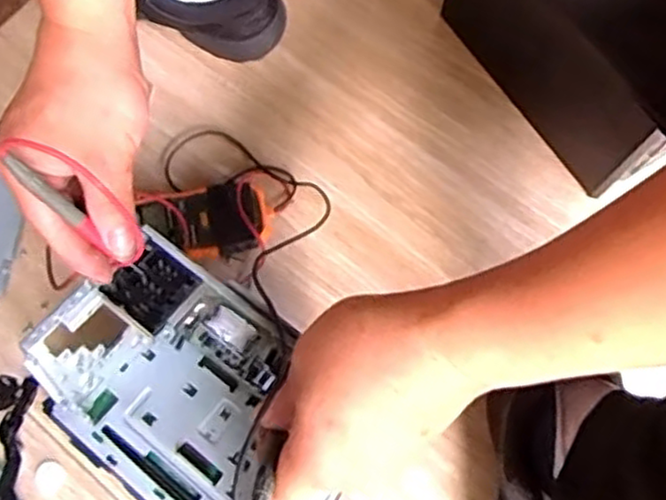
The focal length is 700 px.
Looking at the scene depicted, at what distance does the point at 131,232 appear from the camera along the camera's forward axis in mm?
365

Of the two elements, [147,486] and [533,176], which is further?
[533,176]

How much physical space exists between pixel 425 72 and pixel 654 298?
1.548ft

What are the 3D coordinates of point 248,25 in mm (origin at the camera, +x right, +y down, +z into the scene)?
(-76, -203, 613)

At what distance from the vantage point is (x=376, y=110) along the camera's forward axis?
2.128 ft

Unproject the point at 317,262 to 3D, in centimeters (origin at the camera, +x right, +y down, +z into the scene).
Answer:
(-1.4, 1.0, 60.7)

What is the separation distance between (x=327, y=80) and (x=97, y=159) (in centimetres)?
35.6

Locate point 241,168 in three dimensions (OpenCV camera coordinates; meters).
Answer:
(-0.082, -0.074, 0.624)

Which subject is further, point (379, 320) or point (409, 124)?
point (409, 124)

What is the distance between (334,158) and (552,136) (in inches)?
7.69

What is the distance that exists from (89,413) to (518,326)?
1.222ft

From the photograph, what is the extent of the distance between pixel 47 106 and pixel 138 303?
0.430ft

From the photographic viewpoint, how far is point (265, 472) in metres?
0.326

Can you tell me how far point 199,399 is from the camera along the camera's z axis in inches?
21.06

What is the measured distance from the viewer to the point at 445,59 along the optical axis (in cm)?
66.5

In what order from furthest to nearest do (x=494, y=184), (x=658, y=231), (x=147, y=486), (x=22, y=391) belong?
1. (x=494, y=184)
2. (x=22, y=391)
3. (x=147, y=486)
4. (x=658, y=231)

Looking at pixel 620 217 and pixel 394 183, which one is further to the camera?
pixel 394 183

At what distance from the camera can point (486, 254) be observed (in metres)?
0.605

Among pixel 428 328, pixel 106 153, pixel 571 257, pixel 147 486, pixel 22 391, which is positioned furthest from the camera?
pixel 22 391

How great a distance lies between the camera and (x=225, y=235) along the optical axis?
1.910 feet

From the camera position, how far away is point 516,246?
1.993 feet

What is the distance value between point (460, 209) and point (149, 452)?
0.322m

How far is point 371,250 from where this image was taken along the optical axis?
60.0 cm
